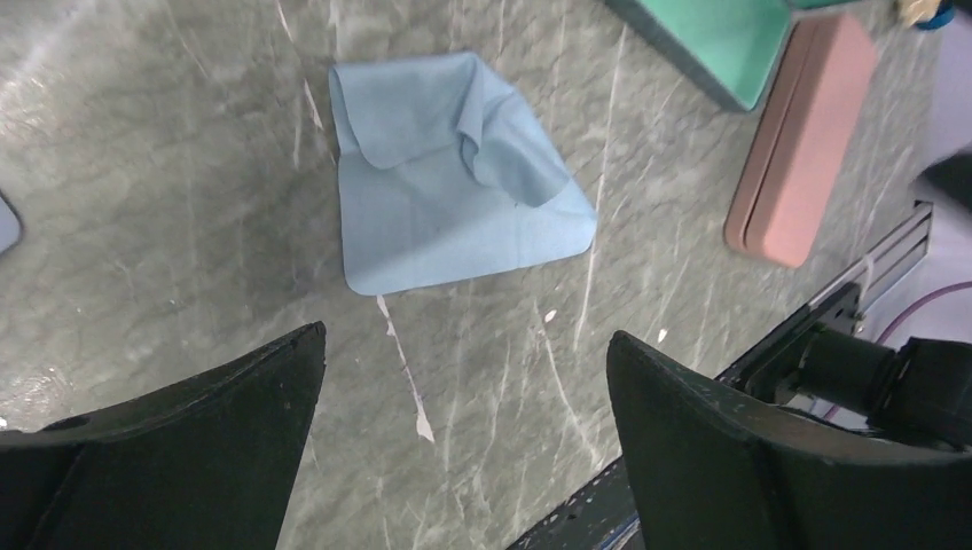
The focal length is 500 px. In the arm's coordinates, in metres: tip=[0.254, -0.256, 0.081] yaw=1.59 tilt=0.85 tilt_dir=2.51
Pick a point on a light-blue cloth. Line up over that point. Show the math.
Light-blue cloth: at (467, 206)
Spot straight below the gripper: (372, 284)
Offset right in the picture ≈ 0.046 m
Offset up in the picture ≈ 0.030 m
Picture right, in the arm's axes = (cos(yaw), sin(yaw)) = (cos(1.59), sin(1.59)) = (-0.019, 1.000)
Picture up, in the arm's axes = (-sin(yaw), cos(yaw)) = (-1.000, -0.019)
Move = offset right * picture right + offset up * picture up = 0.046 * (-0.019, 1.000) + 0.030 * (-1.000, -0.019) = (-0.031, 0.045) m
Goal = tip + move = (0.254, -0.256) + (-0.031, 0.045) = (0.223, -0.211) m
Length of the move = sqrt((-0.031)^2 + 0.045^2) = 0.055 m
Already lined up (within 0.02 m)? 0.055 >= 0.02, so no
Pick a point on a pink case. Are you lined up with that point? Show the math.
Pink case: at (818, 94)
Spot straight below the gripper: (372, 284)
Offset right in the picture ≈ 0.290 m
Offset up in the picture ≈ 0.092 m
Picture right, in the arm's axes = (cos(yaw), sin(yaw)) = (cos(1.59), sin(1.59)) = (-0.019, 1.000)
Picture up, in the arm's axes = (-sin(yaw), cos(yaw)) = (-1.000, -0.019)
Move = offset right * picture right + offset up * picture up = 0.290 * (-0.019, 1.000) + 0.092 * (-1.000, -0.019) = (-0.098, 0.288) m
Goal = tip + move = (0.254, -0.256) + (-0.098, 0.288) = (0.156, 0.032) m
Length of the move = sqrt((-0.098)^2 + 0.288^2) = 0.304 m
Lined up (within 0.02 m)? 0.304 >= 0.02, so no
